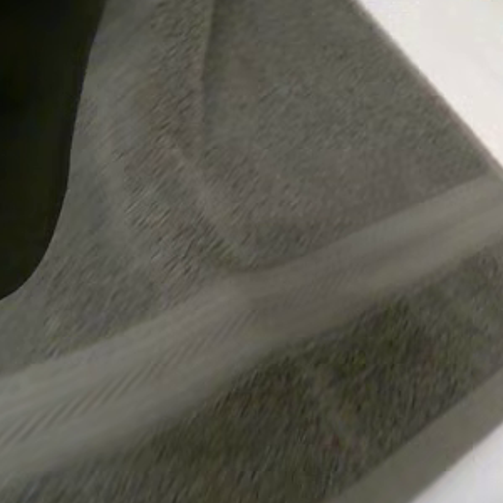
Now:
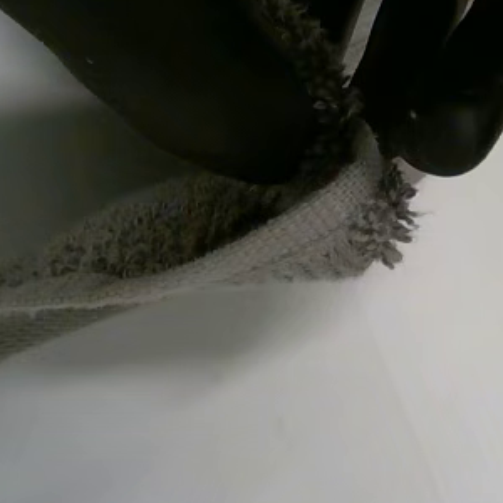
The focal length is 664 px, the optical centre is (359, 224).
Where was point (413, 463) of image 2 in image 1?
out of view
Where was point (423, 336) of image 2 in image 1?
out of view
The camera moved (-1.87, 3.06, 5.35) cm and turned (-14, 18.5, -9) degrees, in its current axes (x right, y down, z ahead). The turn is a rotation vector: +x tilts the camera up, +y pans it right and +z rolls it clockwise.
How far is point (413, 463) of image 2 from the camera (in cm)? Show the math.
Same point in image 1: out of view, so can't triangulate
Depth by eye ≈ 23.1 cm
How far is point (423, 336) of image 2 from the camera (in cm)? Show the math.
Same point in image 1: out of view, so can't triangulate
Depth by eye ≈ 25.8 cm
